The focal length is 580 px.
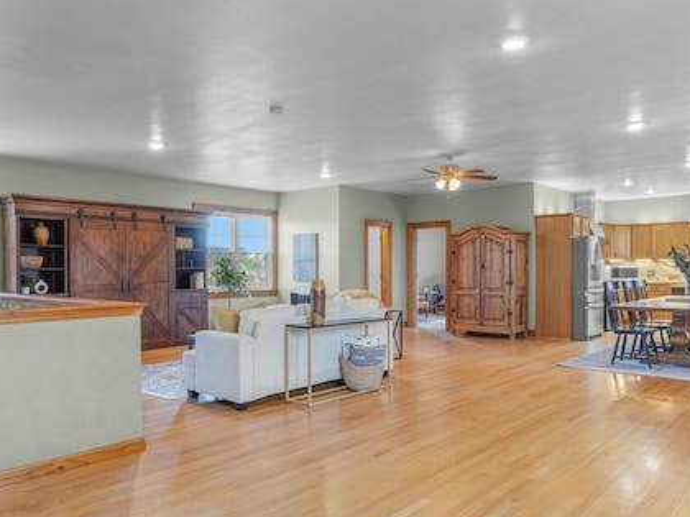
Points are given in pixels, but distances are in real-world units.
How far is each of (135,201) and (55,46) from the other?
518cm

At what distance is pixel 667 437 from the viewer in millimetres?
4265

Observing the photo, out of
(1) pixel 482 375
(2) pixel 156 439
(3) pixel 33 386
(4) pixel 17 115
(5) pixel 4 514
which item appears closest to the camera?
(5) pixel 4 514

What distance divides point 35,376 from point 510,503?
284 centimetres

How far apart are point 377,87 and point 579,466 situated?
9.84ft

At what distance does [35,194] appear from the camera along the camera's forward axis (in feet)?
24.1

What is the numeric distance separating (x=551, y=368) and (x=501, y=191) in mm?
4071

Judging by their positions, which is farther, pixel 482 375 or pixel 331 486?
pixel 482 375

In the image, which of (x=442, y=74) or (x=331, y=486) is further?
(x=442, y=74)

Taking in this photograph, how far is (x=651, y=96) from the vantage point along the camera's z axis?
4.85 metres

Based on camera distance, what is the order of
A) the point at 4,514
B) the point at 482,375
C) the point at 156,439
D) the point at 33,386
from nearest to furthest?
the point at 4,514
the point at 33,386
the point at 156,439
the point at 482,375

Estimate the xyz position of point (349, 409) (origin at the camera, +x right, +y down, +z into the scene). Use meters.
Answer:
(0.03, 1.34, 5.09)

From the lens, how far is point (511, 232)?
978 centimetres

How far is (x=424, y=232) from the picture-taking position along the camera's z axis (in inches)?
594

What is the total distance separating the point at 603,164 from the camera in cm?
826

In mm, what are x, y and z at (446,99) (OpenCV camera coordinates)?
(817, -1294, 4847)

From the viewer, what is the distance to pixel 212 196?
9562 mm

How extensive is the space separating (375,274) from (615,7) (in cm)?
832

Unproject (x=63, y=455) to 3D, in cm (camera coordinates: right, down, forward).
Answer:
(-176, 123, 349)

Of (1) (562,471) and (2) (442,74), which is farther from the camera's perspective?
(2) (442,74)

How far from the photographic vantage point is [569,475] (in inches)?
138

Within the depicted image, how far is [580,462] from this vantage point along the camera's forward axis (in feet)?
12.2

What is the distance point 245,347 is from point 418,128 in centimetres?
274
